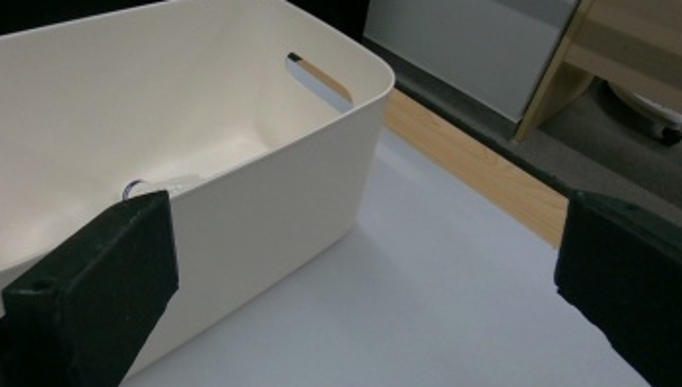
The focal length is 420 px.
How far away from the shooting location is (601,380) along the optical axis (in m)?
0.30

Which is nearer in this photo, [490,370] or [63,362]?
[63,362]

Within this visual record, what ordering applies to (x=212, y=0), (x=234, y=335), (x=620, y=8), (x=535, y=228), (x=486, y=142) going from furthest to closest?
(x=486, y=142) → (x=620, y=8) → (x=535, y=228) → (x=212, y=0) → (x=234, y=335)

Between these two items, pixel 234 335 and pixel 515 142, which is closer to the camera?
pixel 234 335

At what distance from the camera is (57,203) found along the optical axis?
1.075 ft

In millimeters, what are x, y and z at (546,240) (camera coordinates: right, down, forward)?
(197, 44, 410)

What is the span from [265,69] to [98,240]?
332 millimetres

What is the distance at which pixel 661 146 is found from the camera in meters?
1.57

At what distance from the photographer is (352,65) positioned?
11.79 inches

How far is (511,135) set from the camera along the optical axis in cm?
151.2

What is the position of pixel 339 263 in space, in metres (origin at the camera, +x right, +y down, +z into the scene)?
(-0.002, 0.056, 0.342)

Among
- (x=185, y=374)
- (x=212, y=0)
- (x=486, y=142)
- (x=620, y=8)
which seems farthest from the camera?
(x=486, y=142)

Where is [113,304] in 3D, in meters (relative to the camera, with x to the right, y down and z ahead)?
(-0.037, 0.018, 0.068)

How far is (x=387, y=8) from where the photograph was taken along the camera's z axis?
5.249 ft

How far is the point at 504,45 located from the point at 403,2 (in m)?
0.41

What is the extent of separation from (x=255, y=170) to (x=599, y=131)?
5.723ft

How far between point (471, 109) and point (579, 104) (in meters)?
0.52

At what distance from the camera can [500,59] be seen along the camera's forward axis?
4.575ft

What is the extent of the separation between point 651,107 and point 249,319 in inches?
70.06

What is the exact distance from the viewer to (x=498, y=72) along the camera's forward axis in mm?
1425

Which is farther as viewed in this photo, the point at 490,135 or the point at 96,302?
the point at 490,135

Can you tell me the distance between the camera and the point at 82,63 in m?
0.29

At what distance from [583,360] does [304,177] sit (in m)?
0.24
